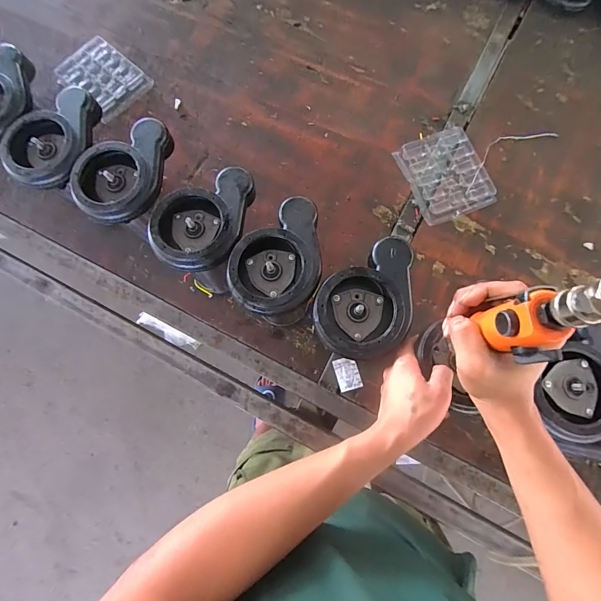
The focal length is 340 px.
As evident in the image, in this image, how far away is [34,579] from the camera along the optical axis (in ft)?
4.253

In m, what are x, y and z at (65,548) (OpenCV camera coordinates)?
(-0.905, 0.955, 1.310)

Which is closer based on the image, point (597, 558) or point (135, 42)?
point (597, 558)

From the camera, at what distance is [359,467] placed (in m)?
0.329

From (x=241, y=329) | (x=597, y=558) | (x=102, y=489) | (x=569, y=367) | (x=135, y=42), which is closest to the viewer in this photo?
(x=597, y=558)

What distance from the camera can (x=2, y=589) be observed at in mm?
1275

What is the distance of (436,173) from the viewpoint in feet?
2.188

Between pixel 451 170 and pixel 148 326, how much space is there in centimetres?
126.6

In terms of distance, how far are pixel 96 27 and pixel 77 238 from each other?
57.8 centimetres

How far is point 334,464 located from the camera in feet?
1.078

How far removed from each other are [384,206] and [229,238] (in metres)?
0.346

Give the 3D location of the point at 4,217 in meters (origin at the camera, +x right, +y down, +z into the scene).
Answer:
(-0.627, -0.177, 0.721)

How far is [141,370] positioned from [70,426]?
1.128 ft

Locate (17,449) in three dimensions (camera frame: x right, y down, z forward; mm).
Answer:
(-1097, 578, 1319)

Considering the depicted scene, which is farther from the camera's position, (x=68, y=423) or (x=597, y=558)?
(x=68, y=423)

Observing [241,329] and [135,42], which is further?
[135,42]

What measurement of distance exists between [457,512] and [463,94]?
804 millimetres

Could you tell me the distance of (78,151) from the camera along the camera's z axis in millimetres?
512

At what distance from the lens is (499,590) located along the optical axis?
0.492 metres

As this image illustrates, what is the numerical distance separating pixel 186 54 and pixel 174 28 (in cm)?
8.6

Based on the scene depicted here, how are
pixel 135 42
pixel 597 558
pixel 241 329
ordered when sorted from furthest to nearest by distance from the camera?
pixel 135 42
pixel 241 329
pixel 597 558

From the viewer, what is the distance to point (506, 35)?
2.510ft

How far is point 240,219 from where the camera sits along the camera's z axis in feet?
1.568
